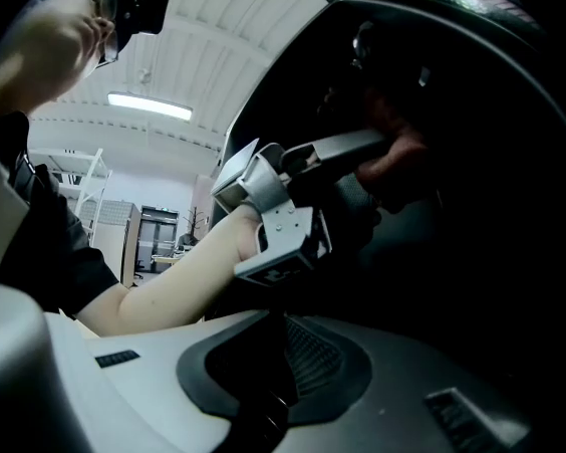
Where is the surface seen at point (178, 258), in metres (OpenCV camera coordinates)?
(-0.946, 0.283, 1.178)

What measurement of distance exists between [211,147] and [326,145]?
3067 mm

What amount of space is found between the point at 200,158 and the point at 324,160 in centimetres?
310.0

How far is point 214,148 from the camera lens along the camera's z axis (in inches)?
98.68

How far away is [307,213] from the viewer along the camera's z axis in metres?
0.114

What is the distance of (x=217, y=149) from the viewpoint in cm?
251.0

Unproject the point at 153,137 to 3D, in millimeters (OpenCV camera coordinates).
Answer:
(-2239, -1599, 1928)

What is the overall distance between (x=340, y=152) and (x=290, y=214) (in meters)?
0.065

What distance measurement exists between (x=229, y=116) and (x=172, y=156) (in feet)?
4.159

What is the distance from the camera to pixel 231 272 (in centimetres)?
14.6

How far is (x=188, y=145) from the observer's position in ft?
7.559

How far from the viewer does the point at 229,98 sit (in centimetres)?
166.4

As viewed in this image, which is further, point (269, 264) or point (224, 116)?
point (224, 116)

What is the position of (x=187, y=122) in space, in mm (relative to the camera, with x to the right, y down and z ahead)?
(-1515, -1703, 1922)

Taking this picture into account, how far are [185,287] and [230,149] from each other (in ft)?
0.920

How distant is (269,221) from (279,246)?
25mm

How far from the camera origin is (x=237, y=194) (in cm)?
15.7

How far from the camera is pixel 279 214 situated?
4.73 inches

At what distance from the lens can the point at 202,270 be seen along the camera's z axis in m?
0.141
